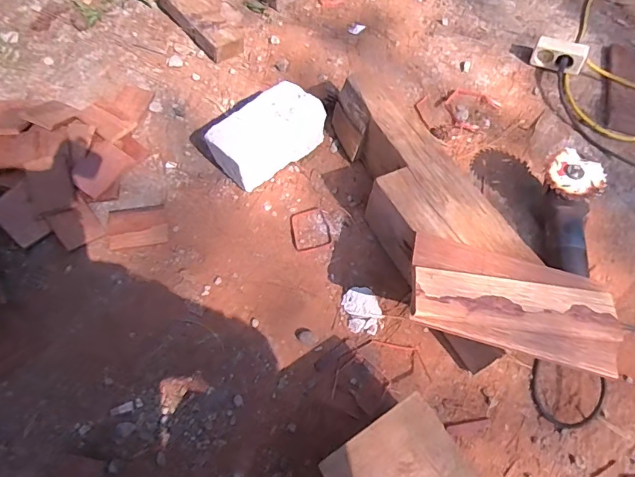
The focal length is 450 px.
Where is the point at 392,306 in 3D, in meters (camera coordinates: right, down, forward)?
(0.123, 0.108, 0.734)

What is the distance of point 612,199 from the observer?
2.714ft

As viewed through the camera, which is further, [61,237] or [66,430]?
[61,237]

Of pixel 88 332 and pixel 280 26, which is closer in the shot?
pixel 88 332

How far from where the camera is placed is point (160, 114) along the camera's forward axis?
0.931 meters

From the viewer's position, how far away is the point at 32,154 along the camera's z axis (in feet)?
2.730

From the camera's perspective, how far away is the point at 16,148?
82.2 centimetres

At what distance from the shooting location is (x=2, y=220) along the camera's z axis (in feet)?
2.535

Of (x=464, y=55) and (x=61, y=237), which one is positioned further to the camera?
(x=464, y=55)

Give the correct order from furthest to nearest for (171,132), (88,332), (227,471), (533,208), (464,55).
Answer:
(464,55) > (171,132) > (533,208) > (88,332) > (227,471)

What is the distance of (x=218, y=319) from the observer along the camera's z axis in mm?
725

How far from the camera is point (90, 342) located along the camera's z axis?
72.4 centimetres

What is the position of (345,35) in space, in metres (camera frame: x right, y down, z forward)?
(0.070, -0.496, 1.045)

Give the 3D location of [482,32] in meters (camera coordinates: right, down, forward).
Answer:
(0.408, -0.511, 1.057)

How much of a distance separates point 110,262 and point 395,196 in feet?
1.595

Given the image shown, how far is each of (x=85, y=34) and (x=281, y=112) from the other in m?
0.638

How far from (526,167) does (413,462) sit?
2.004ft

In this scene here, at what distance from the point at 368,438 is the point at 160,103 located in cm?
77.1

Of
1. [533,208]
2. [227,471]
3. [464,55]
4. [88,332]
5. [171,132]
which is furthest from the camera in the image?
[464,55]

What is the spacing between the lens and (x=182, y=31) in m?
1.048

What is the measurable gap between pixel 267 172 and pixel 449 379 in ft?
1.520

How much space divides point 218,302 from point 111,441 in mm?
239

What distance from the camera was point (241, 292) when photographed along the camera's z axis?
29.54 inches
